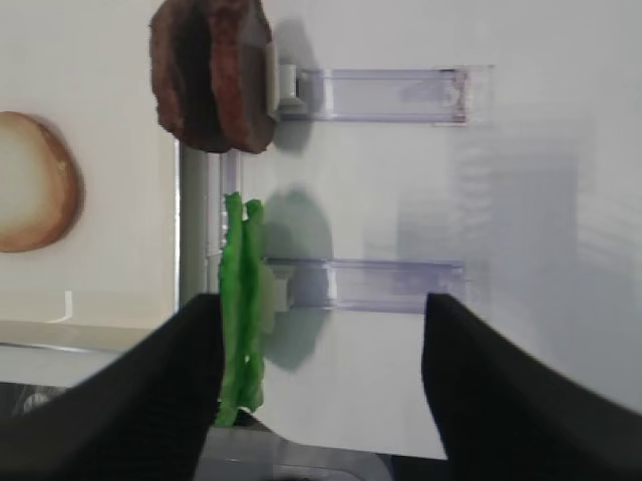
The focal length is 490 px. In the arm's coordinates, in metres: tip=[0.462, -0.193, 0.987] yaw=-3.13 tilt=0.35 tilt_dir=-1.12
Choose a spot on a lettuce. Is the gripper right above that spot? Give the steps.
Lettuce: pixel (241, 300)
Spot straight below the gripper: (367, 243)
Offset right in the picture ≈ -0.056 m
Offset up in the picture ≈ -0.019 m
Picture right, in the arm's axes = (cos(yaw), sin(yaw)) = (cos(-3.13), sin(-3.13)) = (-1.000, -0.012)
Picture up, in the arm's axes = (-sin(yaw), cos(yaw)) = (0.012, -1.000)
Move = offset right × picture right + offset up × picture up = -0.056 × (-1.000, -0.012) + (-0.019) × (0.012, -1.000) = (0.056, 0.020) m
Target = tip + move = (0.462, -0.193) + (0.056, 0.020) = (0.518, -0.173) m
Distance to move = √(0.056² + 0.020²) = 0.059 m
Lined up (within 0.02 m)? 0.059 ≥ 0.02, so no
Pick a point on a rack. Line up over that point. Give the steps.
Rack: pixel (366, 284)
Spot straight below the gripper: (367, 243)
Offset right in the picture ≈ 0.000 m
Offset up in the picture ≈ -0.028 m
Picture right, in the arm's axes = (cos(yaw), sin(yaw)) = (cos(-3.13), sin(-3.13)) = (-1.000, -0.012)
Picture up, in the arm's axes = (-sin(yaw), cos(yaw)) = (0.012, -1.000)
Move = offset right × picture right + offset up × picture up = 0.000 × (-1.000, -0.012) + (-0.028) × (0.012, -1.000) = (0.000, 0.028) m
Target = tip + move = (0.462, -0.193) + (0.000, 0.028) = (0.462, -0.165) m
Distance to move = √(0.000² + 0.028²) = 0.028 m
Lined up before moving (within 0.02 m)? 0.028 ≥ 0.02, so no
